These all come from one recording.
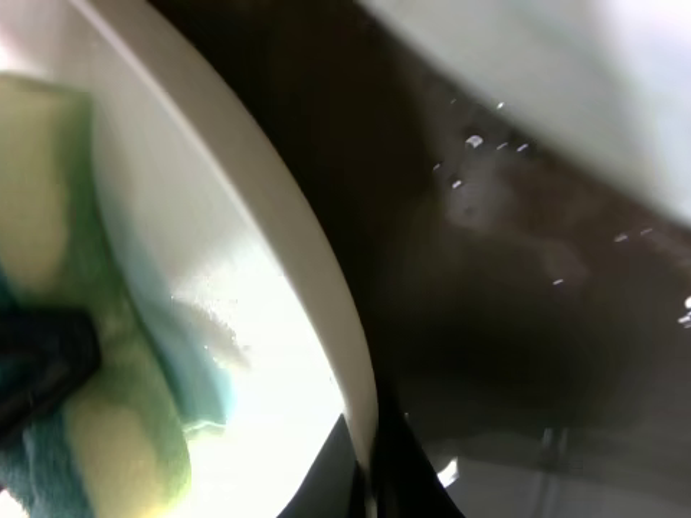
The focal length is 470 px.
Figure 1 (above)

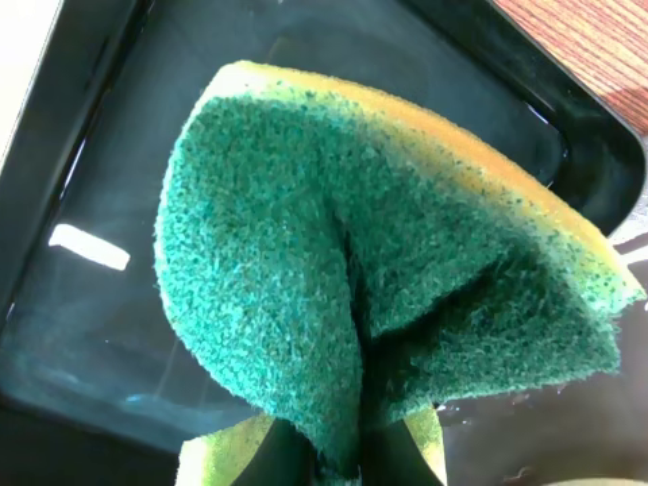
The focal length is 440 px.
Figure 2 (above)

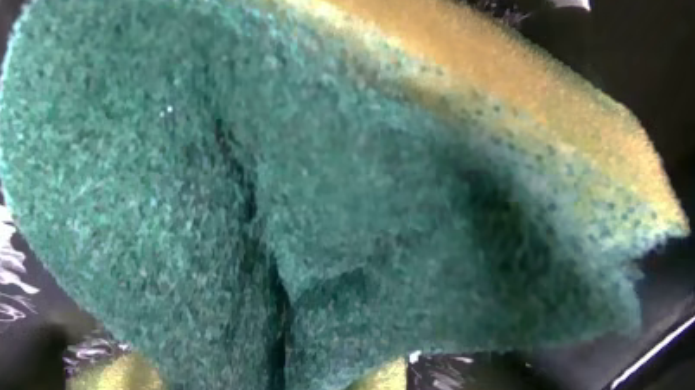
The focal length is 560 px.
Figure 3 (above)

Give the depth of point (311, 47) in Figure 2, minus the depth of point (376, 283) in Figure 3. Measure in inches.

4 inches.

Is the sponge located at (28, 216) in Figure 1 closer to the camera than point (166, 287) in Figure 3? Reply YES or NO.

NO.

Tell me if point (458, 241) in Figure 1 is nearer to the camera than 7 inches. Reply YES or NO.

YES.

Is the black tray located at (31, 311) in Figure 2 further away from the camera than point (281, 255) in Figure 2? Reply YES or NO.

YES.

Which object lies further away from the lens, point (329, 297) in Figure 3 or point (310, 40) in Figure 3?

Point (329, 297) in Figure 3.

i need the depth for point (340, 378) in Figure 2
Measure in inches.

3 inches.

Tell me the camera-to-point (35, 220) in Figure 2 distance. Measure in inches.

7 inches.

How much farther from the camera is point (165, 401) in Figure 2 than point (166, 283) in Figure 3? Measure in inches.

7 inches.

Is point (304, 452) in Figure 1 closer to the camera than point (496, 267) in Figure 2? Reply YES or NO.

NO.

